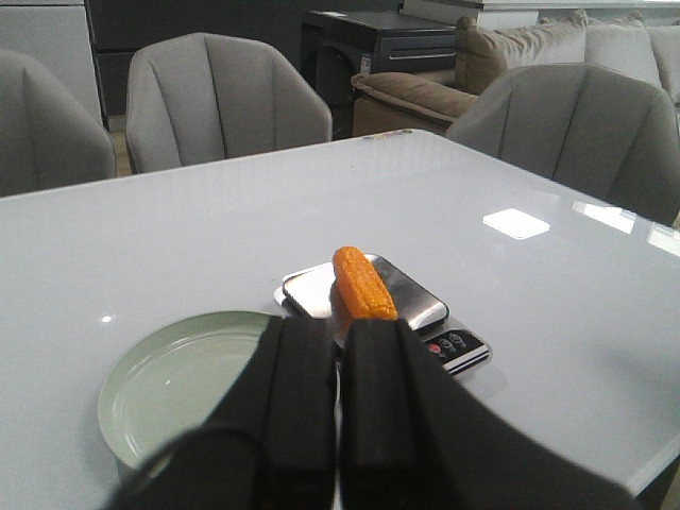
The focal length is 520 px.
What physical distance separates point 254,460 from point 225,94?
4.198 feet

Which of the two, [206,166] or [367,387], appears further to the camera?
[206,166]

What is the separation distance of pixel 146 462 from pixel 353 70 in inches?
80.31

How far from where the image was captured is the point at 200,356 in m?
0.504

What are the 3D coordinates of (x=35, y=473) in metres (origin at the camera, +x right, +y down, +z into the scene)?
(-0.228, 0.181, 0.391)

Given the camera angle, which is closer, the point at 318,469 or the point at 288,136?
the point at 318,469

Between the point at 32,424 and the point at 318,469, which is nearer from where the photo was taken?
the point at 318,469

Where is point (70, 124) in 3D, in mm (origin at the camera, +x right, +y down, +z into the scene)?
(-522, -206, 1016)

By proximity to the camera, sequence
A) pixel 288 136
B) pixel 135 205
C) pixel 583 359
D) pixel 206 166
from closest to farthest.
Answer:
pixel 583 359
pixel 135 205
pixel 206 166
pixel 288 136

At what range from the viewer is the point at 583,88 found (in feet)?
3.726

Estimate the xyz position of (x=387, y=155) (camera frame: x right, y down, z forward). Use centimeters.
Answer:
(9.4, -15.3, 105.1)

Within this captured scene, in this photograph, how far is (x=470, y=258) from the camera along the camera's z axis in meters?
0.714

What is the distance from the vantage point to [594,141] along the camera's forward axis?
3.746 ft

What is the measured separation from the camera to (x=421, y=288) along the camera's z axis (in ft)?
1.890

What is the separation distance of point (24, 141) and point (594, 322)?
3.389 feet

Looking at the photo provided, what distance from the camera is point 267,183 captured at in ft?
2.940

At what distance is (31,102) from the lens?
100.6 centimetres

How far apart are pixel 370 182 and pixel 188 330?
0.492 m

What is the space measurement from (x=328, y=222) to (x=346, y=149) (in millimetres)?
333

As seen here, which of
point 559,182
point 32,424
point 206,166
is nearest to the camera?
point 32,424

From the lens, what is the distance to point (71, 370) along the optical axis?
0.489 metres

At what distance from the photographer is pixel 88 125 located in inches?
40.35
